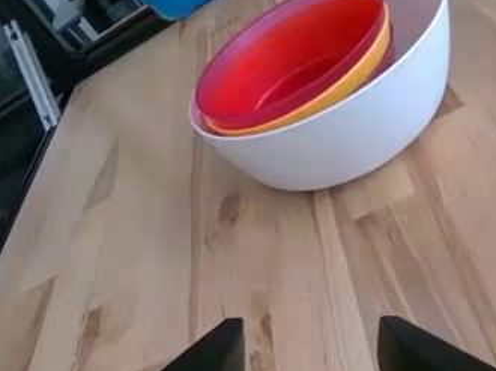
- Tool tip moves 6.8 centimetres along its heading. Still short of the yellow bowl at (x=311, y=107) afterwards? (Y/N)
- Y
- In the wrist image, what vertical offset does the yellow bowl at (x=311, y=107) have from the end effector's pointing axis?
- Up by 3.8 centimetres
